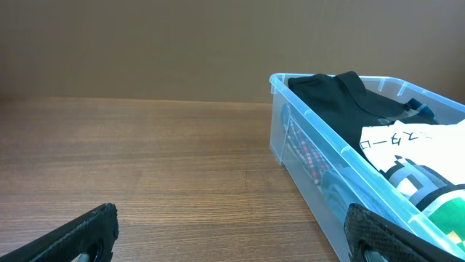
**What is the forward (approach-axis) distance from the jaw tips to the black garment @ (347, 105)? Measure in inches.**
It's 11.4 inches.

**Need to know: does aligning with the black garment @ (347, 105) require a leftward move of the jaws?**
Nope.

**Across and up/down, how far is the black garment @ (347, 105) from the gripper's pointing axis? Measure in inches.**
Shift 7.3 inches to the right and 2.3 inches down.

